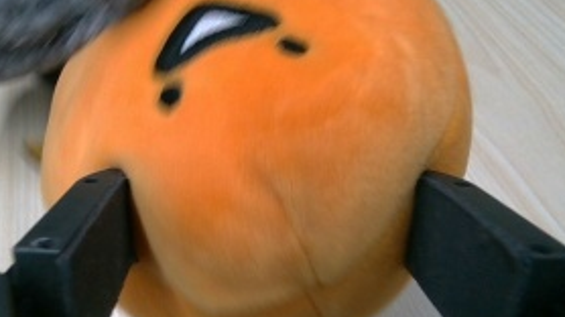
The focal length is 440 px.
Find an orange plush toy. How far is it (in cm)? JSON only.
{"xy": [269, 96], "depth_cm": 8.4}
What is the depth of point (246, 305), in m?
0.09
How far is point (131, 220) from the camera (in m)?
0.09
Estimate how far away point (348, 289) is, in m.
0.09
